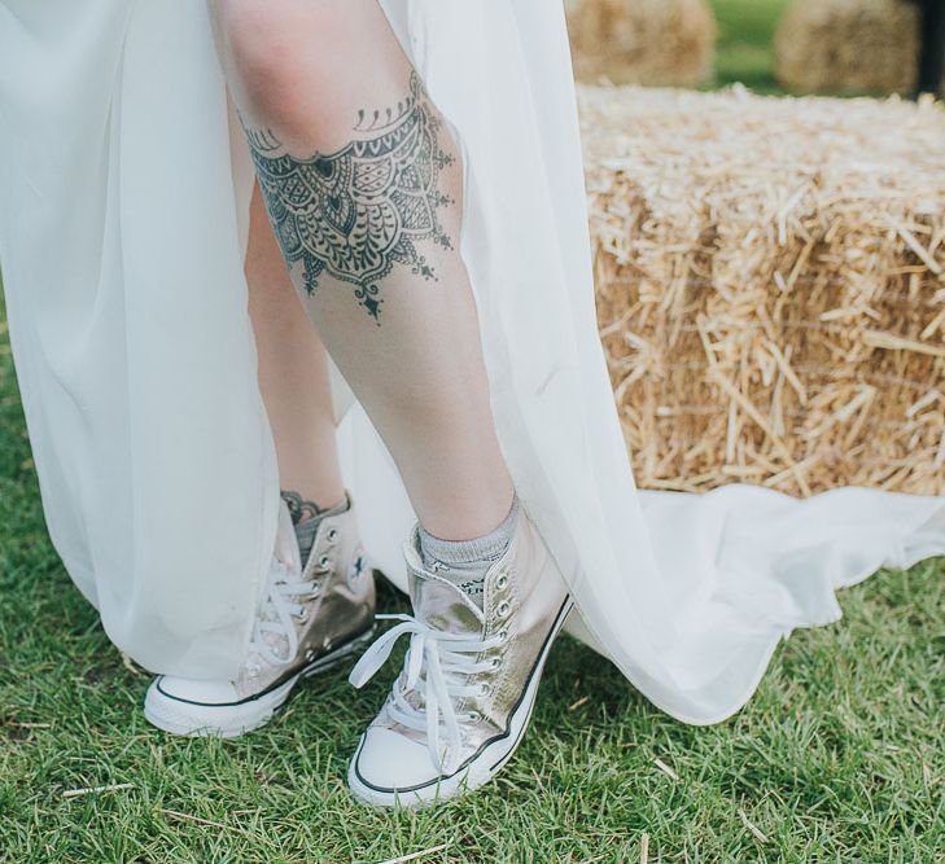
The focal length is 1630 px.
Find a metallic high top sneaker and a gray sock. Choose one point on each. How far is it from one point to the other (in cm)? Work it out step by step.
Metallic high top sneaker: at (459, 678), depth ≈ 112.9 cm
Gray sock: at (468, 555), depth ≈ 110.8 cm
Offset in the image plane ≈ 8.7 cm
Depth offset = 112.9 - 110.8 = 2.1 cm
Distance = √(offset in the image plane² + depth offset²) = √(8.7² + 2.1²) = 8.9 cm
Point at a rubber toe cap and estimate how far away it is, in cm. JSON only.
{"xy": [393, 762], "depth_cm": 111.0}
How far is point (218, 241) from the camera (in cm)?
108.1
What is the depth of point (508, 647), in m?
1.141
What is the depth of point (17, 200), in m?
1.145
